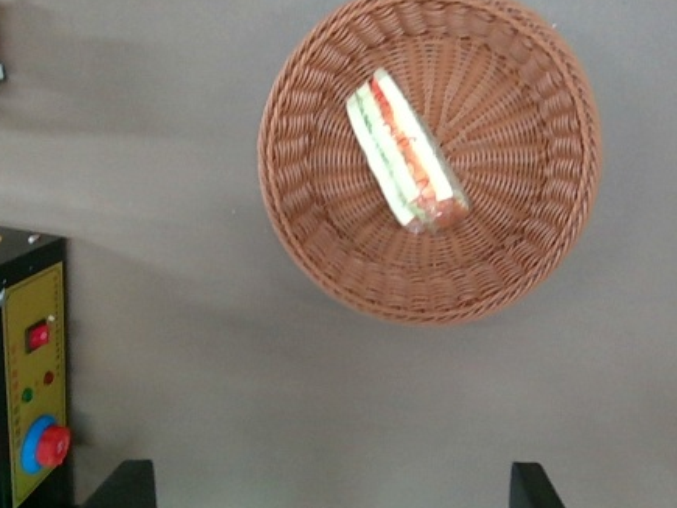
Prompt: What move in the plane perpendicular to the gripper's axis makes the tool tip face the basket weave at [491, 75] head-on, in centimetres? Tell me briefly.
Response: Adjust 11.0cm right and 16.7cm up.

